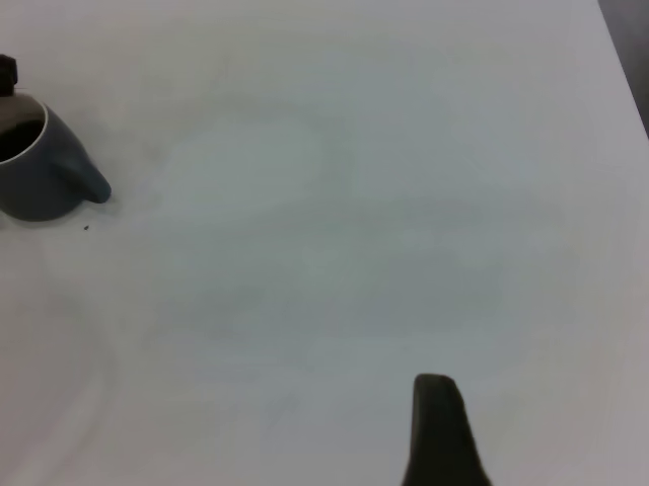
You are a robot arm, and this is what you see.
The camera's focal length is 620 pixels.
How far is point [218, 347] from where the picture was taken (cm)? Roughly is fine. 50 cm
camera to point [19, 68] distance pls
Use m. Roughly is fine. 0.67 m
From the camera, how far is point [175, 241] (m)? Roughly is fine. 0.55 m
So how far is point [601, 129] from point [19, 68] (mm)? 597 mm
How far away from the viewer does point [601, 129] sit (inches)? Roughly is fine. 23 in
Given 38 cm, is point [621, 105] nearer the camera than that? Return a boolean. False
